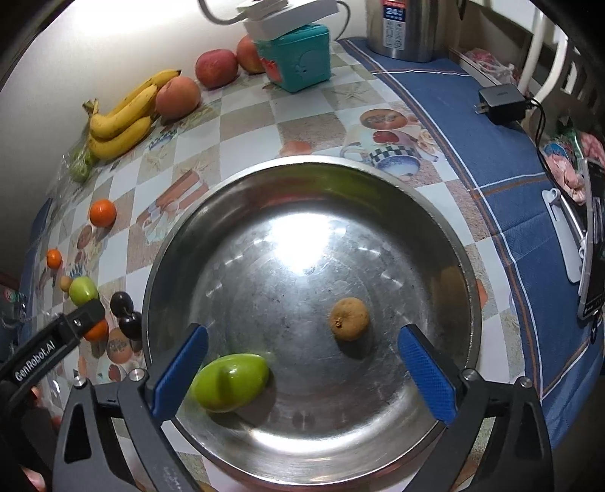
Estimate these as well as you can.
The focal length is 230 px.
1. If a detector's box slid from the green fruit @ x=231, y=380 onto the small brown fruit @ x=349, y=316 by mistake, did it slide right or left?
right
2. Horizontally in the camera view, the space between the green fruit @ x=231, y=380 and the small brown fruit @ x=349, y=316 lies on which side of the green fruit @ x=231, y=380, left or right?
right
